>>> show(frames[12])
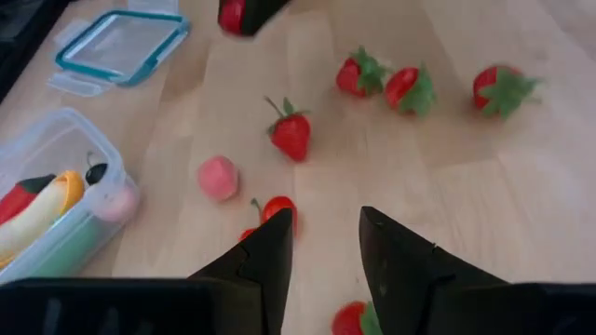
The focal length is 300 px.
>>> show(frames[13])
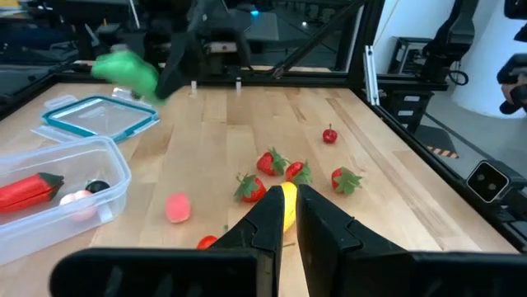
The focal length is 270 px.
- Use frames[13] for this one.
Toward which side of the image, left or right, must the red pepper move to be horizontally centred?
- Right.
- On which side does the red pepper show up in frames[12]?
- Left.
